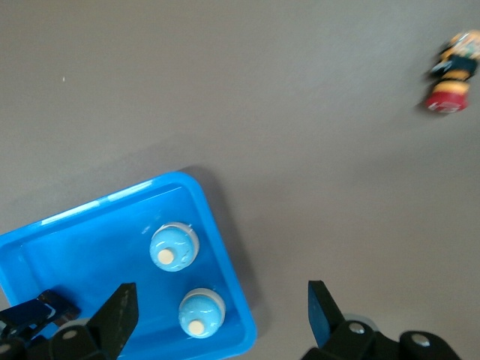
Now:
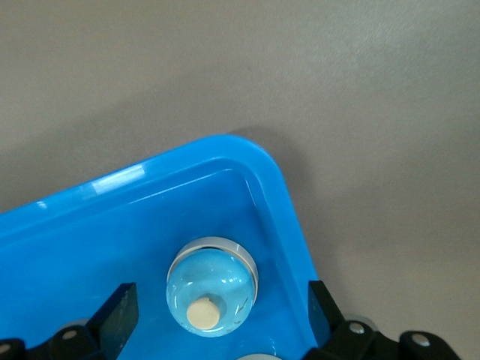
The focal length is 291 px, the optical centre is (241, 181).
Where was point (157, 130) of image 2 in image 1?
[146, 167]
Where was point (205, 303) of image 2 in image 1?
[166, 250]
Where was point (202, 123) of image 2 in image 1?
[169, 164]
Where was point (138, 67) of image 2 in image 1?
[137, 137]
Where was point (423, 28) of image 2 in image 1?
[271, 120]
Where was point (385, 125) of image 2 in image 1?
[257, 165]
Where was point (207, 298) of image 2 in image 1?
[167, 249]
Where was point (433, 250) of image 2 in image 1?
[288, 229]
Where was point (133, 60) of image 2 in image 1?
[135, 134]
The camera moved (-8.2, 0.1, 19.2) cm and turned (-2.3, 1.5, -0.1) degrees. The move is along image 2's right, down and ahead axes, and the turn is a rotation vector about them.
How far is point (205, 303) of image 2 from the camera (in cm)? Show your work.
Match in image 1: (166, 250)
Lens distortion: small
Without the rotation = (166, 250) rotated by (2.3, -1.5, 0.1) degrees = (158, 238)
Disparity in y = 238 - 303 = -65 px
Pixels from centre = 238 - 181 = 57 px
Depth = (focal length · move down - pixels from centre · move ahead) / disparity = (291 · 0.1 - 57 · 19.2) / (-65) = (29.1 - 1094.4) / (-65) = -1065.3 / (-65) = 16.4 cm
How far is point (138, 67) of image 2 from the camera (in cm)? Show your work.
Match in image 1: (137, 137)
Lens distortion: small
Without the rotation = (137, 137) rotated by (2.3, -1.5, 0.1) degrees = (128, 124)
Disparity in y = 124 - 67 = 57 px
Pixels from centre = 124 - 181 = -57 px
Depth = (focal length · move down - pixels from centre · move ahead) / disparity = (291 · 0.1 - (-57) · 19.2) / 57 = (29.1 - (-1094.4)) / 57 = 1123.5 / 57 = 19.7 cm
